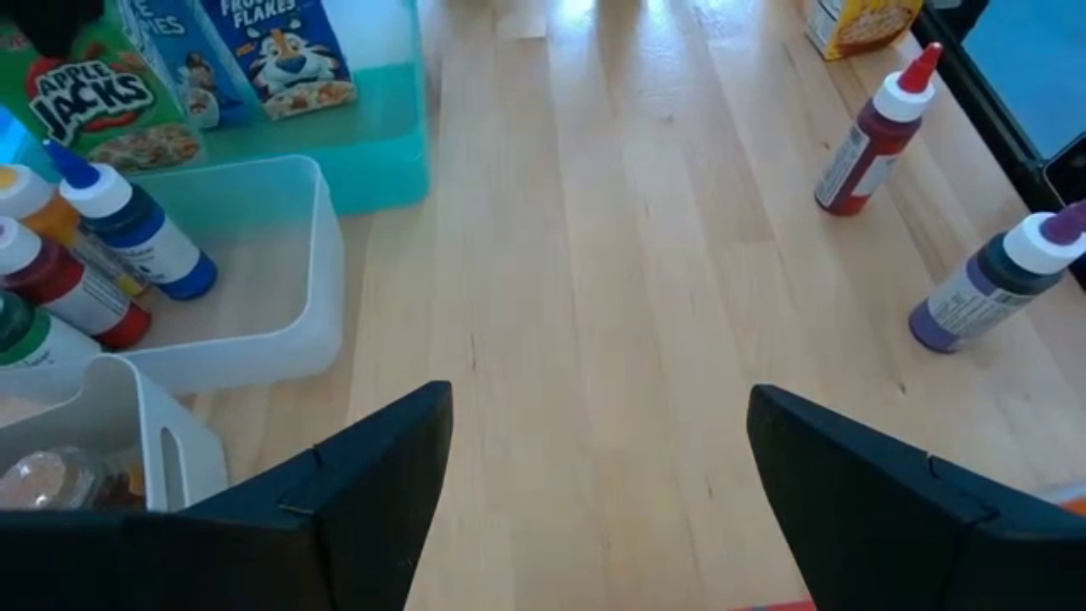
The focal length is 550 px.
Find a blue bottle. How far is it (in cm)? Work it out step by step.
Location: (126, 219)
Edge pixels: (105, 241), (147, 192)
Size in the image = √((147 − 105)² + (241 − 192)²) = 65 px
Physical size ≈ 3.5 cm
Depth = focal length × physical size ÷ size in the image = 550 × 3.5 ÷ 65 = 29.6 cm
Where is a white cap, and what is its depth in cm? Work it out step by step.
Location: (21, 243)
Edge pixels: (21, 224), (21, 269)
Size in the image = 269 − 224 = 45 px
Physical size ≈ 2.2 cm
Depth = focal length × physical size ÷ size in the image = 550 × 2.2 ÷ 45 = 26.9 cm
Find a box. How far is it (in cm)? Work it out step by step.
Location: (854, 26)
Edge pixels: (806, 30), (906, 30)
Size in the image = 906 − 806 = 100 px
Physical size ≈ 8.0 cm
Depth = focal length × physical size ÷ size in the image = 550 × 8.0 ÷ 100 = 44.0 cm
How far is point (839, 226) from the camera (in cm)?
38.0
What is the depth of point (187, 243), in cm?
34.0
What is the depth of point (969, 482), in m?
0.066
